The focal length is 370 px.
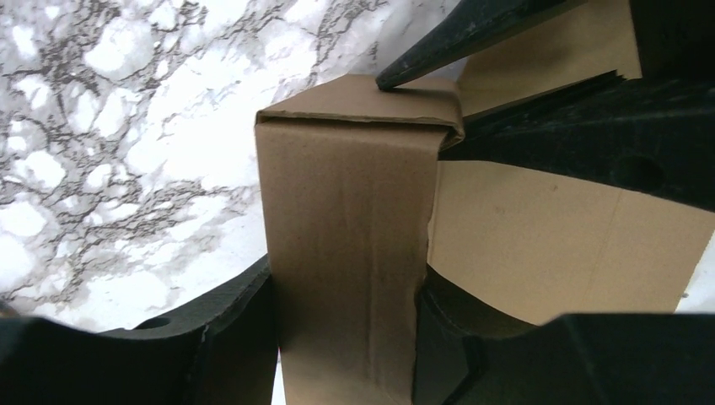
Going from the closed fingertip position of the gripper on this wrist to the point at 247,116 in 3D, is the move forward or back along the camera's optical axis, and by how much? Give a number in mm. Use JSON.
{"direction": "forward", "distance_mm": 36}

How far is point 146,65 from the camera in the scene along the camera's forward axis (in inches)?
7.00

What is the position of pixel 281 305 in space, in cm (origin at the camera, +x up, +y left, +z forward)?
(-3.1, 2.5, 11.6)

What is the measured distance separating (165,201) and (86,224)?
59mm

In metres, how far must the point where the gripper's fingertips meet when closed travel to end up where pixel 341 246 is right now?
0.05

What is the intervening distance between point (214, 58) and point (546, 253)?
0.20 m

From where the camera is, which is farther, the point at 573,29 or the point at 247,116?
the point at 247,116

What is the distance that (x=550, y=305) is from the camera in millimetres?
214

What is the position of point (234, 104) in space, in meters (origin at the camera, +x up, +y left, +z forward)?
(0.051, 0.063, 0.183)

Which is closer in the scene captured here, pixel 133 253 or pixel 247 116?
pixel 247 116

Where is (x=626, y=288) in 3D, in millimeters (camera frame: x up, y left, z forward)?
(-46, -149, 203)

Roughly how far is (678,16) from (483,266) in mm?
146

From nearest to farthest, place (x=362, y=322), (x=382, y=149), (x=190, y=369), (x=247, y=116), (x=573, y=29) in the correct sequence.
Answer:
(x=190, y=369)
(x=382, y=149)
(x=362, y=322)
(x=573, y=29)
(x=247, y=116)

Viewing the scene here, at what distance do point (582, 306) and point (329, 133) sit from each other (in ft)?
0.66

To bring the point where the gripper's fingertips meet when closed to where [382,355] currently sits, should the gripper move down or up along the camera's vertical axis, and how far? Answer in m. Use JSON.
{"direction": "down", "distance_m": 0.027}

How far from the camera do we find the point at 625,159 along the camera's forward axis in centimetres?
6.9

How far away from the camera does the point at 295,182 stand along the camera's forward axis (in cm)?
9.5

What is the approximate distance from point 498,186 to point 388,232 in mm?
114

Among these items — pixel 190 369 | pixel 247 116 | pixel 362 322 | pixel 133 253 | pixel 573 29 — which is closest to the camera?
pixel 190 369

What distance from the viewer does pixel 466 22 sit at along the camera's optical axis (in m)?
0.09

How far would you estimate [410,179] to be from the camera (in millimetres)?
84

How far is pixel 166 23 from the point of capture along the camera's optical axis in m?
0.17

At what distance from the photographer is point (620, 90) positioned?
8.0 cm

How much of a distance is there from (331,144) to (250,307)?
0.155 ft

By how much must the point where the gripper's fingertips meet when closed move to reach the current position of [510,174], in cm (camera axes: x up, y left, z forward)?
(3.5, -8.2, 3.4)

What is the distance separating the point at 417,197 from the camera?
85 mm

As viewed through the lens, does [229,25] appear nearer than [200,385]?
No
